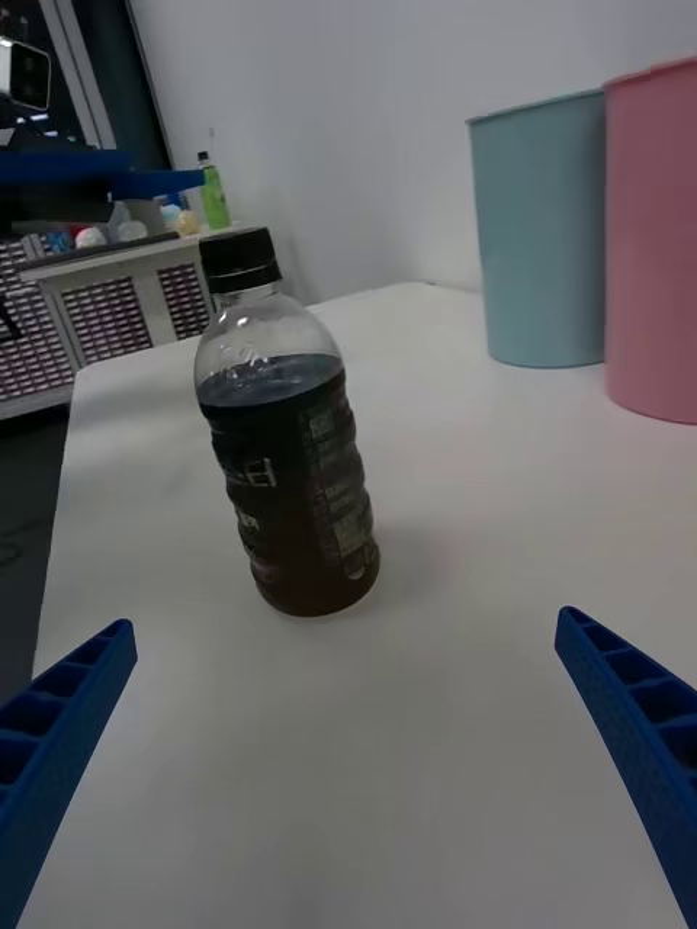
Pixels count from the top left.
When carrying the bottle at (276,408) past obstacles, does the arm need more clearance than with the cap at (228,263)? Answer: yes
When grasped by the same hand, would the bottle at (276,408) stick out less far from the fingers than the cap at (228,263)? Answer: no
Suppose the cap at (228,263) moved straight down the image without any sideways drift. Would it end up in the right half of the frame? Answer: no
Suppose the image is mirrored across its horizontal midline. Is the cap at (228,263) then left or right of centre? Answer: left
